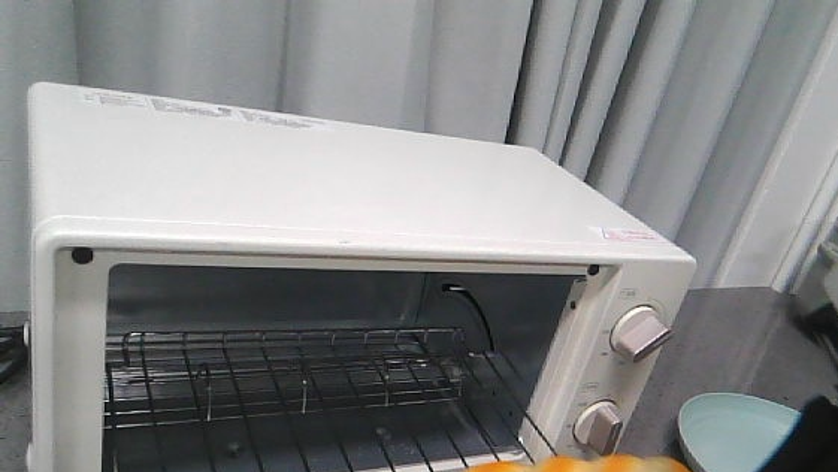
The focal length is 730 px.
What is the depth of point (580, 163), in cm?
77.8
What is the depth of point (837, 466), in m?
0.270
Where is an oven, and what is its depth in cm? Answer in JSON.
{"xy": [300, 317], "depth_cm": 59.7}
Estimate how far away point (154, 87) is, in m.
0.553
